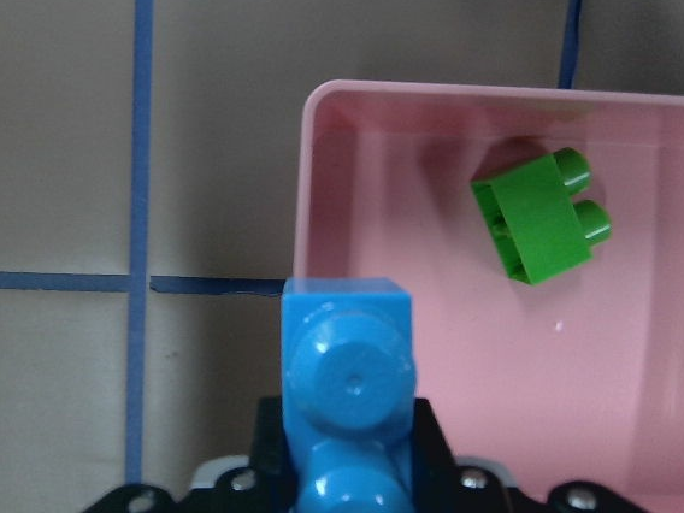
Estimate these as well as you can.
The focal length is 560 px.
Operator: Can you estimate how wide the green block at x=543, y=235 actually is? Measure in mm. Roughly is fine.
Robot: That'd be about 53 millimeters.
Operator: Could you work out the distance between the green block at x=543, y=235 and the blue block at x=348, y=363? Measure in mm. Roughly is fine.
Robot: It's about 191 millimeters.
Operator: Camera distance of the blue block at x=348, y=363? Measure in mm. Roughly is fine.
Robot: Its depth is about 129 millimeters.
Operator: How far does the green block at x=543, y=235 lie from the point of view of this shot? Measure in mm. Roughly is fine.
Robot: Around 283 millimeters.
